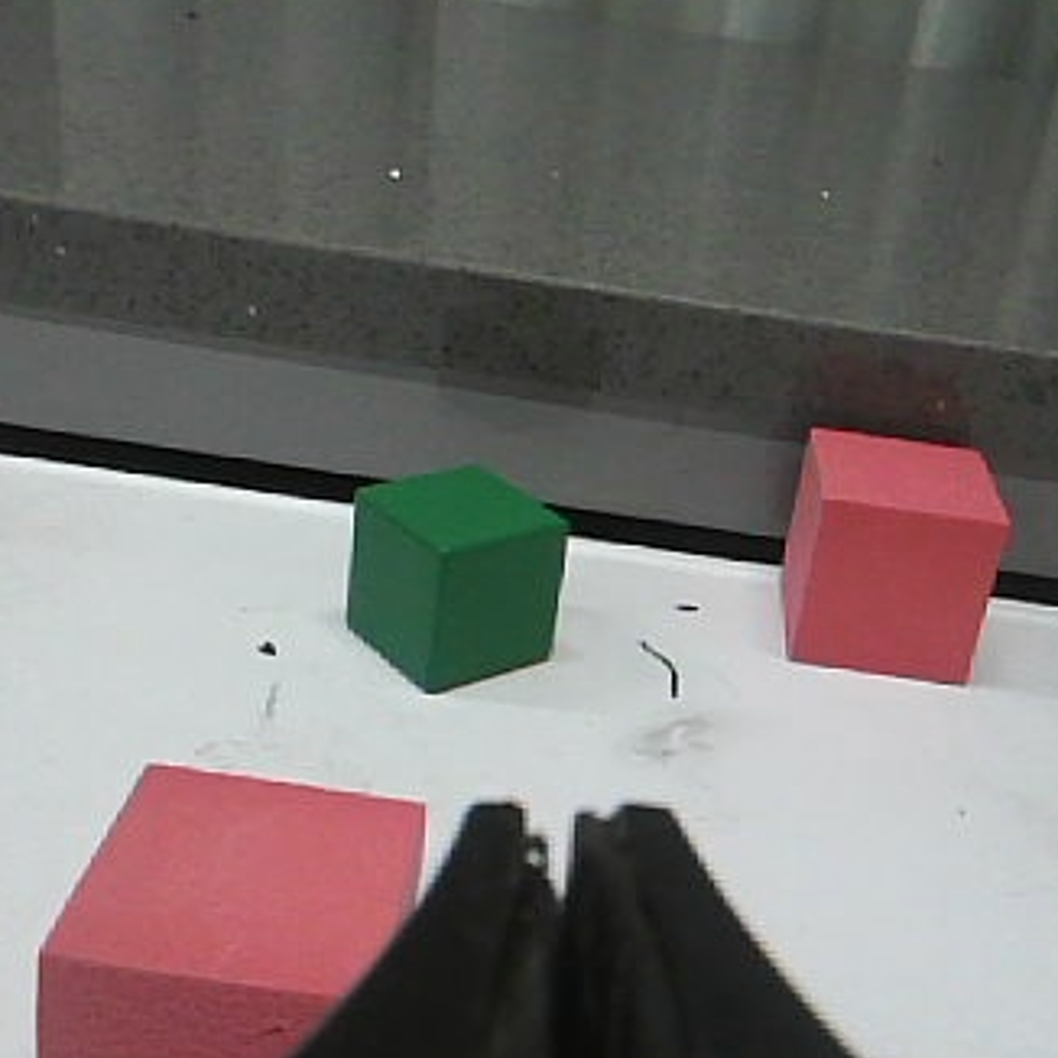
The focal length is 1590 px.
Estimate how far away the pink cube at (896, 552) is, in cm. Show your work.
Actual span: about 7.9 cm
Edges: (879, 671), (912, 443)
Span in the image = sqrt((912 - 879)^2 + (671 - 443)^2) = 230 px
Depth = focal length * actual span / span in the image = 1590 * 7.9 / 230 = 54.6 cm
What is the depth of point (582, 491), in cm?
59.1
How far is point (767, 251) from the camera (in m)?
0.623
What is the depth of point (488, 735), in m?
0.465
